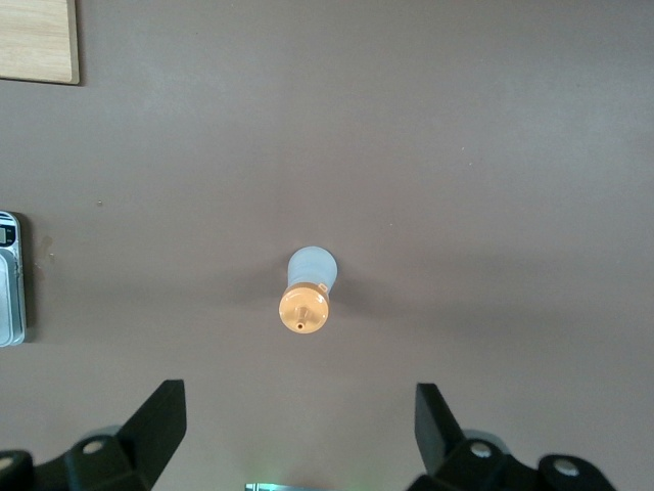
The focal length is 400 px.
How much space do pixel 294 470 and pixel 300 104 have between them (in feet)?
1.898

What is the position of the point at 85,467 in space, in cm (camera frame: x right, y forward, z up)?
(-6.2, 9.9, -5.6)

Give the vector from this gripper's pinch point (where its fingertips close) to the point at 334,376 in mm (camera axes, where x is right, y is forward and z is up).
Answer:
(18, 452, -142)

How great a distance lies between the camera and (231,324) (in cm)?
59.8

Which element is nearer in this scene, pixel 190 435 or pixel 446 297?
pixel 446 297

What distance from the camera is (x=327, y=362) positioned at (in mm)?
610

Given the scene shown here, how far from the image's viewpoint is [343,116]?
52.5 cm

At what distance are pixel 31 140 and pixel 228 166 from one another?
0.274 m

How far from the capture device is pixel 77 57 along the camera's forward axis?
0.511m

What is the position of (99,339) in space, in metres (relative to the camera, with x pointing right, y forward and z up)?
(-0.356, 0.608, -0.142)

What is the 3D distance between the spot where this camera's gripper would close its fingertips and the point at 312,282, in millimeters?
278

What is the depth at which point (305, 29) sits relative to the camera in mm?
501

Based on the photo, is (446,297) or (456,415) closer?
(446,297)

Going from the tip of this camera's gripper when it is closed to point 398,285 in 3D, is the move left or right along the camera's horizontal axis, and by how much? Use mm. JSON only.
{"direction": "right", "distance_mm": 111}

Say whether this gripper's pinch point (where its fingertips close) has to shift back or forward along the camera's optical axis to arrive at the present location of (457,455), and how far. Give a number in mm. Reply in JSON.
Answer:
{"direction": "back", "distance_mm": 58}

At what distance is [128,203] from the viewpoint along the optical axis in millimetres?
558

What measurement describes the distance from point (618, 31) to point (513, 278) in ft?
1.122

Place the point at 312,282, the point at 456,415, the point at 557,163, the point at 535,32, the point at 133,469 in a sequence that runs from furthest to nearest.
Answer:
the point at 456,415 → the point at 557,163 → the point at 535,32 → the point at 312,282 → the point at 133,469

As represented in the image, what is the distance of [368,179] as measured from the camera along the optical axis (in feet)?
1.785

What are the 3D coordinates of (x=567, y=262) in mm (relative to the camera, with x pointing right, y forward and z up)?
(343, 566, -22)

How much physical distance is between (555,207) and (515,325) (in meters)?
0.182

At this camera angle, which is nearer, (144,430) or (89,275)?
(144,430)

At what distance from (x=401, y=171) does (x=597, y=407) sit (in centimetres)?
49.0

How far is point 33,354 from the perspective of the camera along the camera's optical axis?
616 mm

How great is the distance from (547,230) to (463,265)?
0.413ft

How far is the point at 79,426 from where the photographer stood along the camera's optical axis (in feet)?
2.115

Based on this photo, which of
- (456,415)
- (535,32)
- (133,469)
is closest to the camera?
(133,469)
